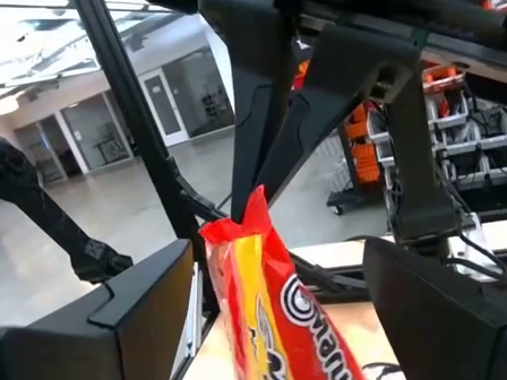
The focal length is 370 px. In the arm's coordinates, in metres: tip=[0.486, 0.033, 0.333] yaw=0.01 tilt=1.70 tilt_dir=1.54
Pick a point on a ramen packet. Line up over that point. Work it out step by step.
Ramen packet: at (291, 353)
Going straight down, the gripper lands at: (282, 268)
Offset right in the picture ≈ -0.005 m (measured parallel to the ground, though from here the point appears right of the landing spot)
Offset up in the picture ≈ -0.011 m
Picture right, in the arm's axes = (cos(yaw), sin(yaw)) = (cos(0.01), sin(0.01)) = (1.000, 0.010)
Picture up, in the arm's axes = (-sin(yaw), cos(yaw)) = (-0.010, 1.000)
Move = offset right · picture right + offset up · picture up = -0.005 · (1.000, 0.010) + (-0.011) · (-0.010, 1.000) = (-0.005, -0.011) m
New position = tip + move = (0.486, 0.033) + (-0.005, -0.011) = (0.481, 0.022) m
Length of the move = √((-0.005)² + (-0.011)²) = 0.012 m
Lined up before moving (within 0.02 m)? 0.012 < 0.02, so yes
